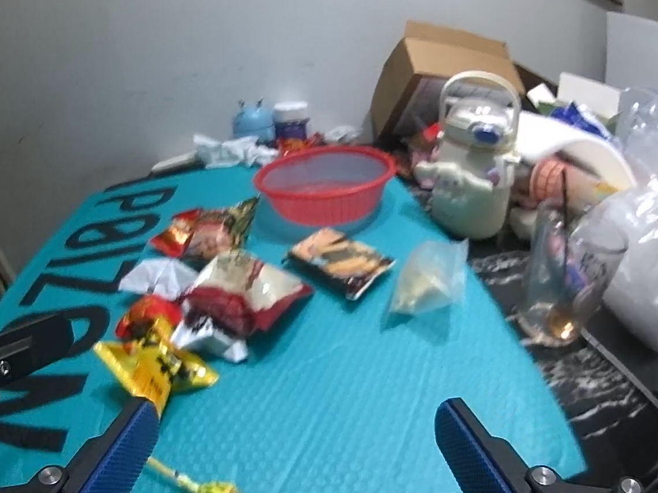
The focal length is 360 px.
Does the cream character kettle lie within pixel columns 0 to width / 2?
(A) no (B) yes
(A) no

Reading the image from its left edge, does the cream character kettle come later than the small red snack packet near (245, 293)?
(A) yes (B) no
(A) yes

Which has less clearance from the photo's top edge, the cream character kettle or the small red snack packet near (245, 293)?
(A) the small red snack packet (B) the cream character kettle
(B) the cream character kettle

